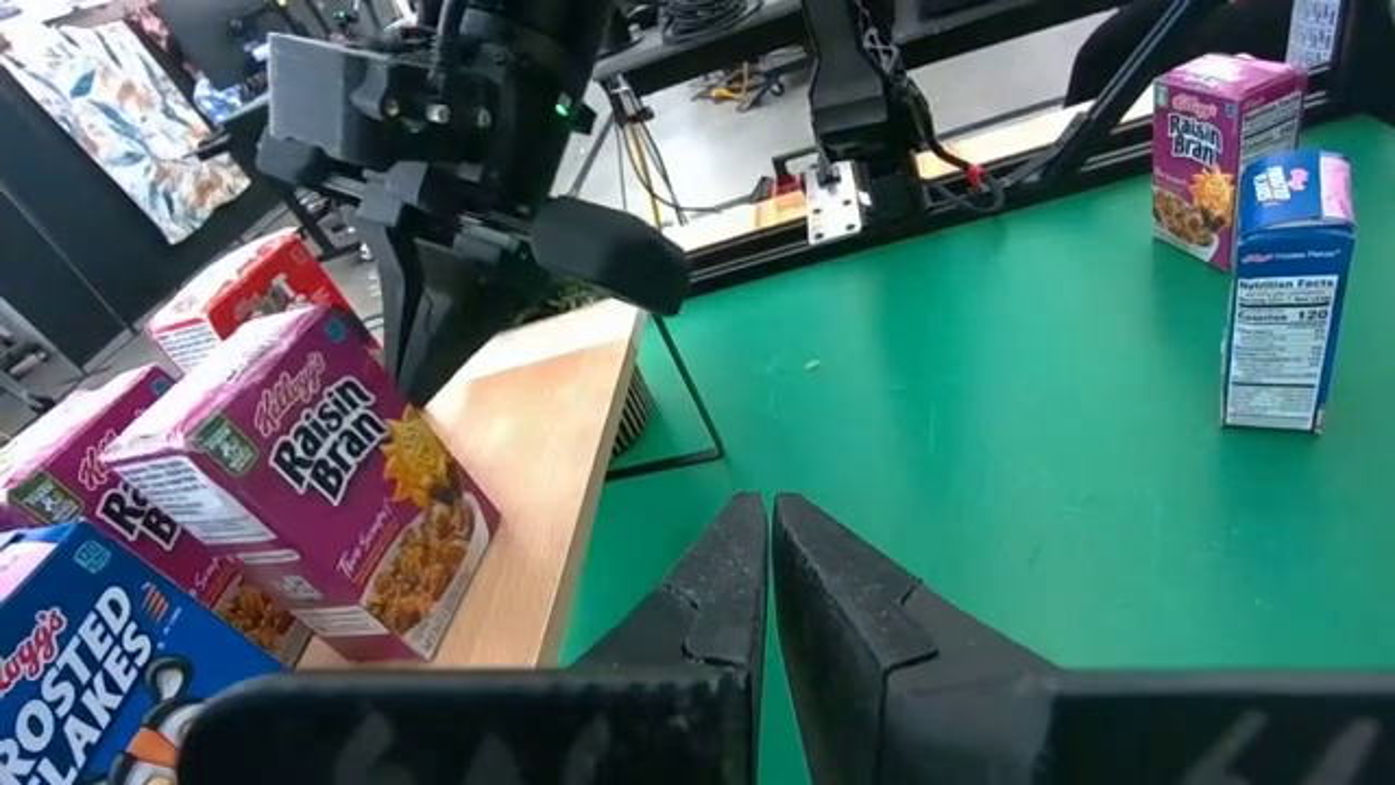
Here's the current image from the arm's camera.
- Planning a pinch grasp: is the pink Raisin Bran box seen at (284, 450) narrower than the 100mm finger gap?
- Yes
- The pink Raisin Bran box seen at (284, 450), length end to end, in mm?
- About 123mm
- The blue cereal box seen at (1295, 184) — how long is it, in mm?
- About 137mm
